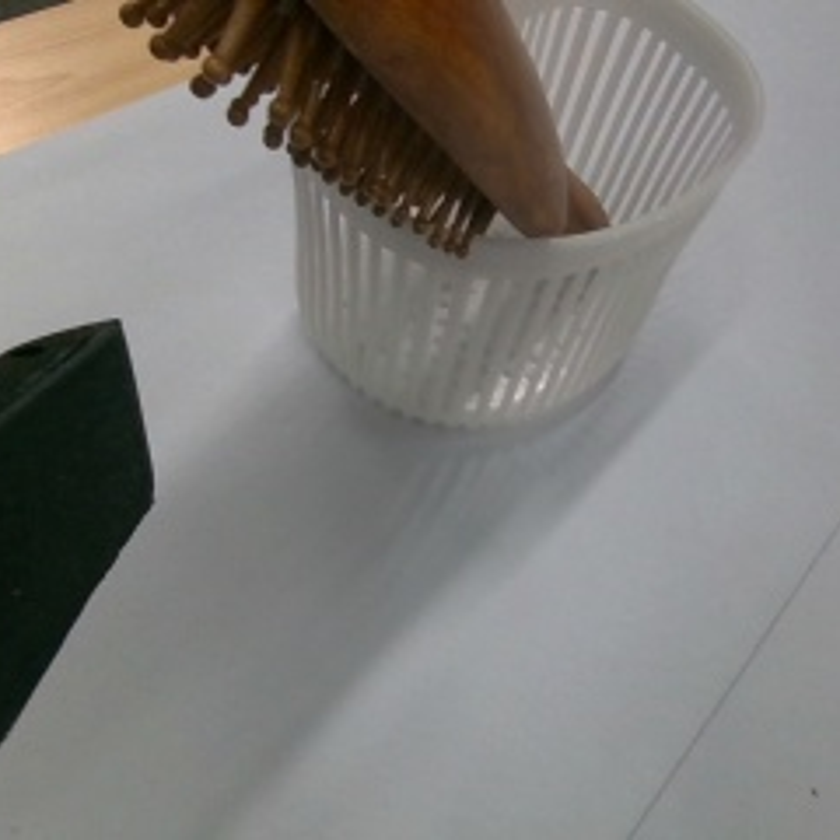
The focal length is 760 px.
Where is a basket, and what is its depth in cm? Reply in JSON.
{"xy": [474, 341], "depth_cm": 20.0}
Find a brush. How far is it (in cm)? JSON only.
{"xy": [439, 110], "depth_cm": 11.5}
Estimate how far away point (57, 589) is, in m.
0.07
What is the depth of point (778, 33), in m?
0.43
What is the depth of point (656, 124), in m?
0.25
